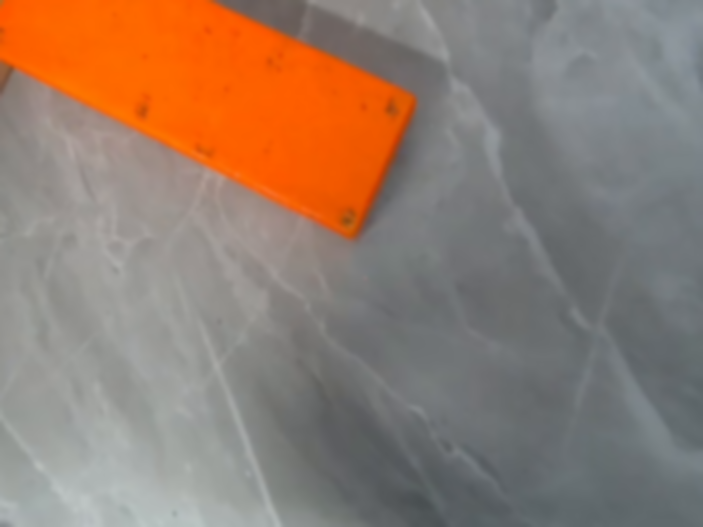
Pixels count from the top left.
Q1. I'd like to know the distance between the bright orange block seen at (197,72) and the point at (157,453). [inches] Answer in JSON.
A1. {"estimate_in": 3.0}

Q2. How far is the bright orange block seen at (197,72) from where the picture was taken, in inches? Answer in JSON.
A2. {"estimate_in": 4.9}

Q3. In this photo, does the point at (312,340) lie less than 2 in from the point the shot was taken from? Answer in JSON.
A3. {"estimate": false}

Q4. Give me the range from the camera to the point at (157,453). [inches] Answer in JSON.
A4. {"estimate_in": 5.3}

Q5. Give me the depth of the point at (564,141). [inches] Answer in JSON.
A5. {"estimate_in": 5.3}

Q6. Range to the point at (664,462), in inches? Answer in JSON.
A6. {"estimate_in": 5.1}

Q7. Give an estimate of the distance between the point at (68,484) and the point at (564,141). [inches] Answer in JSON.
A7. {"estimate_in": 4.9}

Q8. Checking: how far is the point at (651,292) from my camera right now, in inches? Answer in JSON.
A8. {"estimate_in": 5.2}

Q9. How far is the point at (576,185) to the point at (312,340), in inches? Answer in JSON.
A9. {"estimate_in": 2.4}

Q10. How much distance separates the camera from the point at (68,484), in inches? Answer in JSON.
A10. {"estimate_in": 5.3}

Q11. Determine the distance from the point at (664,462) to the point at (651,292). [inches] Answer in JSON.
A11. {"estimate_in": 1.2}

